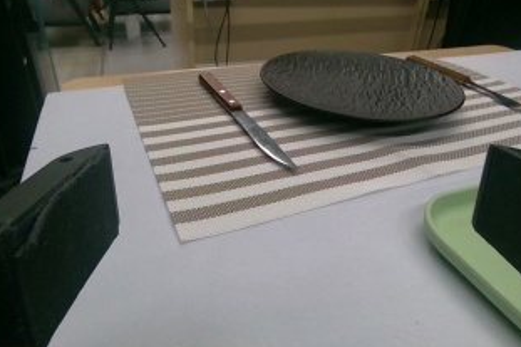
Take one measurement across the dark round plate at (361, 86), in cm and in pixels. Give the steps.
True size ≈ 20.3 cm
Edge pixels: (263, 64), (459, 106)
Size in pixels = √((459 - 263)² + (106 - 64)²) = 200 px
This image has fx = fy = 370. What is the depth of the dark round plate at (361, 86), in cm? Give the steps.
Depth = focal length · true size / size in pixels = 370 · 20.3 / 200 = 37.6 cm
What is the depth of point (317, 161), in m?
0.281
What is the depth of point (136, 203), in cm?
22.9
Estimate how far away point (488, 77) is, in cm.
47.9
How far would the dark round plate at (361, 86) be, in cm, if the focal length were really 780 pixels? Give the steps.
Depth = focal length · true size / size in pixels = 780 · 20.3 / 200 = 79.2 cm
